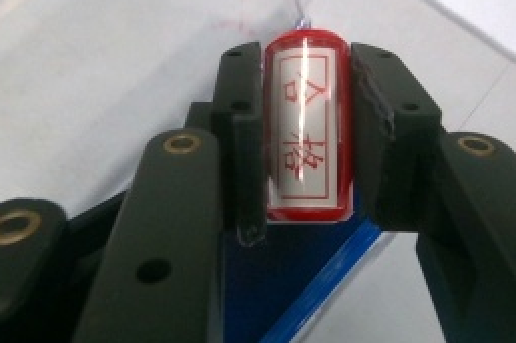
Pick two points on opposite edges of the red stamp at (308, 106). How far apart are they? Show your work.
Actual span ≈ 4.7 cm
Endpoints: (308, 29), (308, 221)
Apparent span = 221 - 29 = 192 px
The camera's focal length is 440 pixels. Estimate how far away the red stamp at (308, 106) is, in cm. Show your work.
Distance = focal length * actual span / apparent span = 440 * 4.7 / 192 = 10.8 cm
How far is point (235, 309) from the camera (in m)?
0.16
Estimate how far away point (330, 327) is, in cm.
16.9
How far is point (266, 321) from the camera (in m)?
0.16
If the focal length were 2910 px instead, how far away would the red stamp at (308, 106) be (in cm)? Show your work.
Distance = focal length * actual span / apparent span = 2910 * 4.7 / 192 = 71.2 cm
